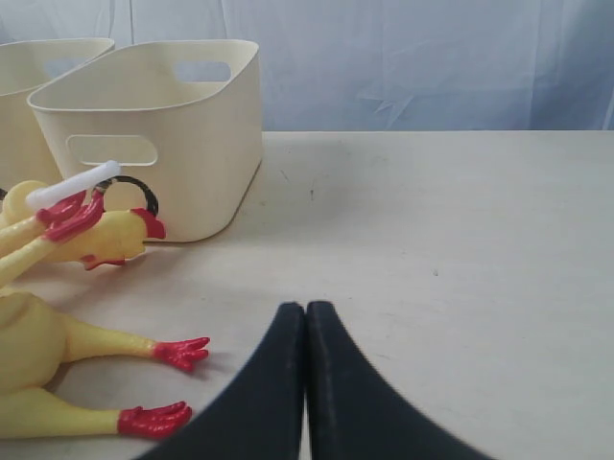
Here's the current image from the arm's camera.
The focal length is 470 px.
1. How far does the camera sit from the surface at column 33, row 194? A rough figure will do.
The surface at column 33, row 194 sits about 0.36 m away.
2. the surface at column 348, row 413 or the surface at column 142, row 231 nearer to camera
Pretty sure it's the surface at column 348, row 413.
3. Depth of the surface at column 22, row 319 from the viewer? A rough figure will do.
Its depth is about 0.30 m.
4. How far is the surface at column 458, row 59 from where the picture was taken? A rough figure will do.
Roughly 0.72 m from the viewpoint.
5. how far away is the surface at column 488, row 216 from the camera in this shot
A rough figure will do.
It's about 0.48 m away.
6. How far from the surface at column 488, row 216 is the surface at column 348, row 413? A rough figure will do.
About 0.44 m apart.
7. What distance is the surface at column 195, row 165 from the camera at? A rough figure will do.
Roughly 0.42 m.
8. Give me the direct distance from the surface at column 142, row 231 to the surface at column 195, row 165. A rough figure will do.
Looks like 0.08 m.
